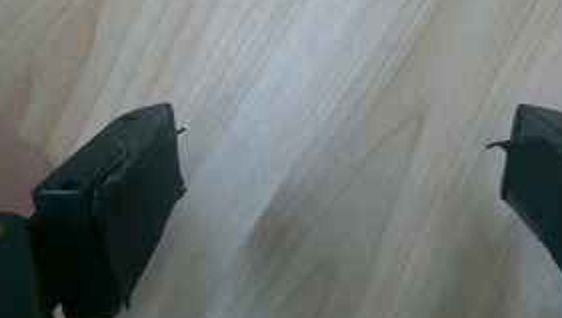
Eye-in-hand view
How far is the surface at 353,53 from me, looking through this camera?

13.2 cm

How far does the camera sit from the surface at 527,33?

12.1 cm

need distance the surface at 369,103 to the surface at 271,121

3.0 cm

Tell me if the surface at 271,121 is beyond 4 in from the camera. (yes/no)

yes

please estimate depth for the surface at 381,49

13.0 cm

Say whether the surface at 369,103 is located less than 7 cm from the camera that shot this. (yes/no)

no

